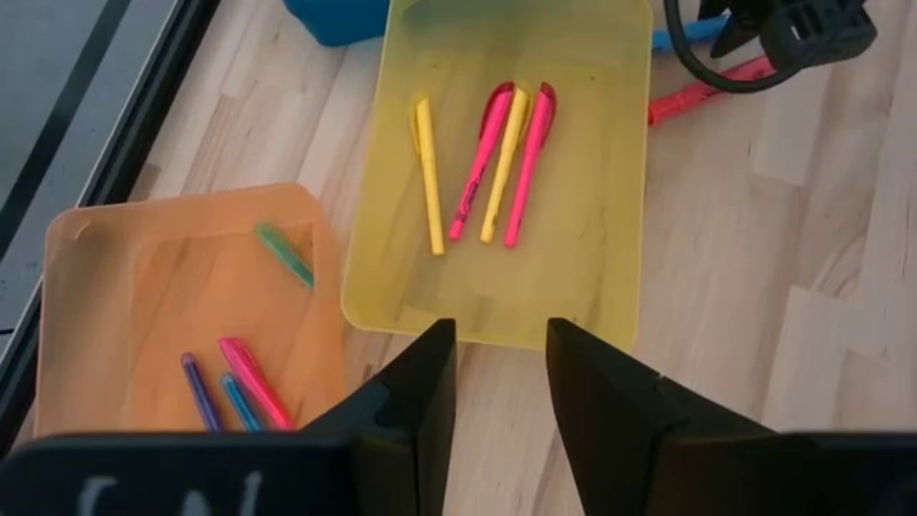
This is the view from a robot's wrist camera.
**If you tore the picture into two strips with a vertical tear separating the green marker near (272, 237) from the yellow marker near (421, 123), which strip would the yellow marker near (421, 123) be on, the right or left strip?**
Right

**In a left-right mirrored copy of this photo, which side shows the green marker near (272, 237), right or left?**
Right

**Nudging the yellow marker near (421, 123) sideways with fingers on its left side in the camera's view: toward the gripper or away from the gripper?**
Toward the gripper

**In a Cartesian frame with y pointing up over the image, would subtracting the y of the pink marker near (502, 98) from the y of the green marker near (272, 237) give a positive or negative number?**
Negative

